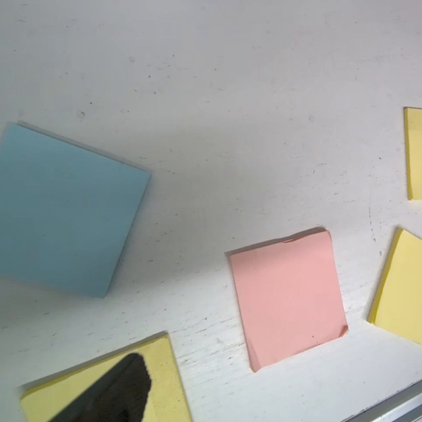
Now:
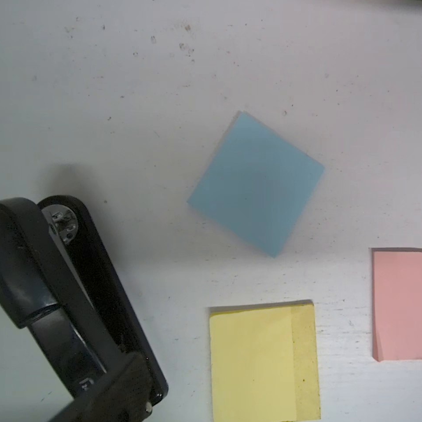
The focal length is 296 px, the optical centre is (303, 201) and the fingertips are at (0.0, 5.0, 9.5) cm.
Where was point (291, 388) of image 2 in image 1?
out of view
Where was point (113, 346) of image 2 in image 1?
out of view
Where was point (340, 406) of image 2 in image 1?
out of view
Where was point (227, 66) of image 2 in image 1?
out of view
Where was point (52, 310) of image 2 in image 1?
out of view
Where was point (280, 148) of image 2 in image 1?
[83, 160]
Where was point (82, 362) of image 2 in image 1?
out of view
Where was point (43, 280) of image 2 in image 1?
out of view
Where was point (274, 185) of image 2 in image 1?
[85, 209]
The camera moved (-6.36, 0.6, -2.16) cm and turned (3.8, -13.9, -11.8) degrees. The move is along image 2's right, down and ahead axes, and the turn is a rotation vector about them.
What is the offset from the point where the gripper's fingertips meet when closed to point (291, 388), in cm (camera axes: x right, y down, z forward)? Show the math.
Match in image 1: out of view, so can't triangulate
Depth by eye ≈ 21.9 cm
Right of the camera ≈ -0.9 cm
Down from the camera ≈ 13.0 cm
From the fingertips = (right, down, depth) − fingertips = (-0.9, 13.0, 21.9) − (0.0, 5.0, 9.5) = (-0.9, 8.0, 12.4) cm
Between the fingers? no
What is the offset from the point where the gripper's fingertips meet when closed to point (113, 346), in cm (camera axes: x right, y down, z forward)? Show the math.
Match in image 1: out of view, so can't triangulate
Depth by eye ≈ 18.4 cm
Right of the camera ≈ -11.8 cm
Down from the camera ≈ 8.4 cm
From the fingertips = (right, down, depth) − fingertips = (-11.8, 8.4, 18.4) − (0.0, 5.0, 9.5) = (-11.8, 3.4, 8.9) cm
Between the fingers? no
